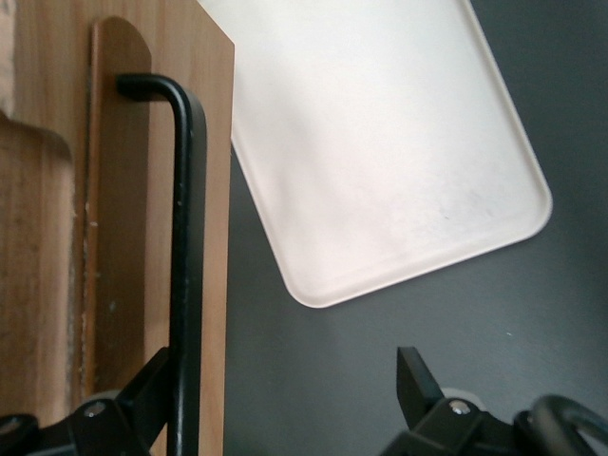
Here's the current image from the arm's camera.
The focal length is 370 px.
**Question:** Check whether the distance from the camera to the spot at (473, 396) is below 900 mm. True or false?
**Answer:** True

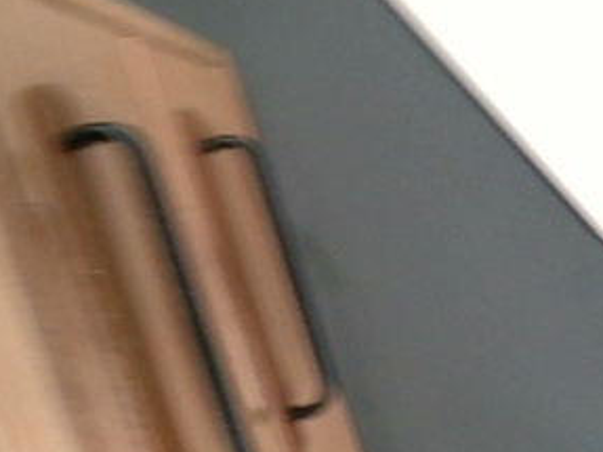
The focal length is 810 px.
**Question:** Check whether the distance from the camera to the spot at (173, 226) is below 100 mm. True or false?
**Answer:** False

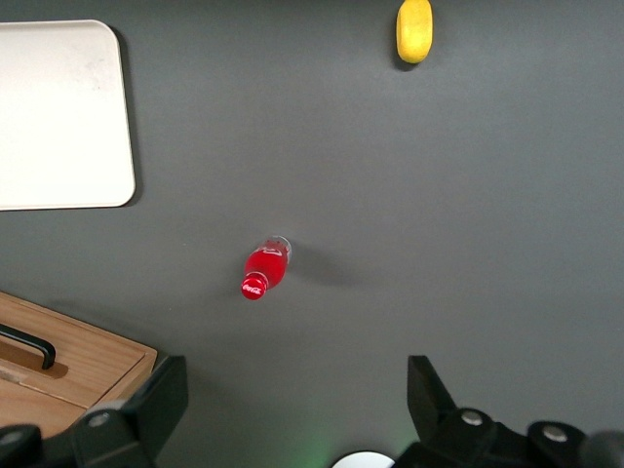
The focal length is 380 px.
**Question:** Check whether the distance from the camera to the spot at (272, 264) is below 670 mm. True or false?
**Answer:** True

